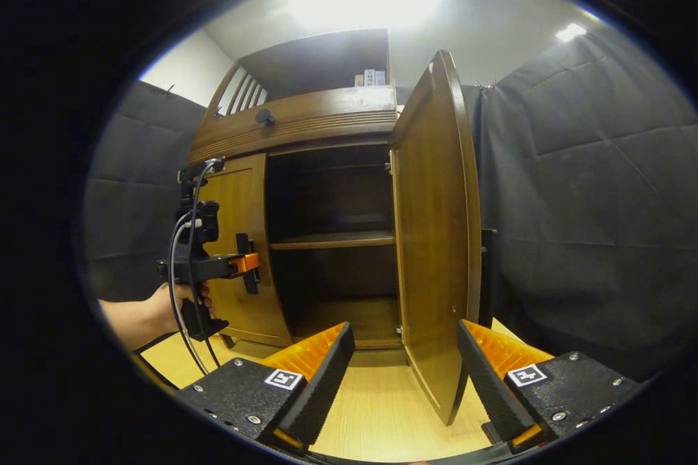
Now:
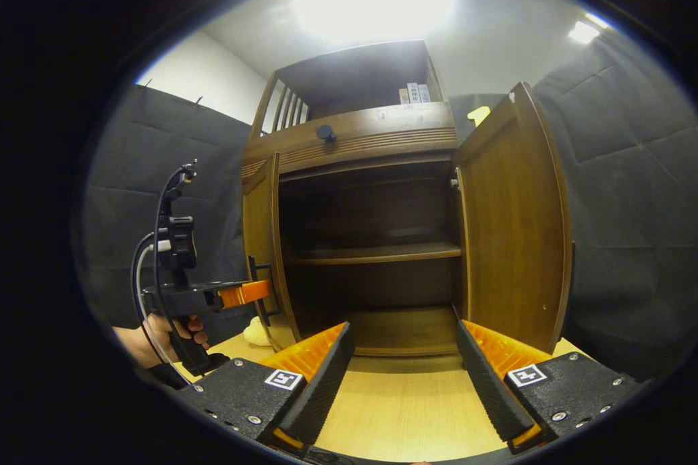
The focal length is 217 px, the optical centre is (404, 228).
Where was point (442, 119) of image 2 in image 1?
[383, 102]
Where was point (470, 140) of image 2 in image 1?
[399, 120]
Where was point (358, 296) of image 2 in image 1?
[305, 285]
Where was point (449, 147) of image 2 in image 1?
[386, 130]
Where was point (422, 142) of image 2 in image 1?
[358, 125]
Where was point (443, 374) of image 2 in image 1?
[386, 370]
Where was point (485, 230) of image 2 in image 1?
[409, 216]
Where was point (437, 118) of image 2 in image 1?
[379, 101]
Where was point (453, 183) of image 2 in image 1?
[387, 166]
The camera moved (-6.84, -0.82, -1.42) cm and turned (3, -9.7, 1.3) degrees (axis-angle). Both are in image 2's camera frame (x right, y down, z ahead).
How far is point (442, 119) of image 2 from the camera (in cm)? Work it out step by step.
In image 1: (383, 102)
Lens distortion: too large to triangulate
Depth by eye ≈ 43.6 cm
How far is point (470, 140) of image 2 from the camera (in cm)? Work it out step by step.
In image 1: (399, 120)
Lens distortion: too large to triangulate
Depth by eye ≈ 33.1 cm
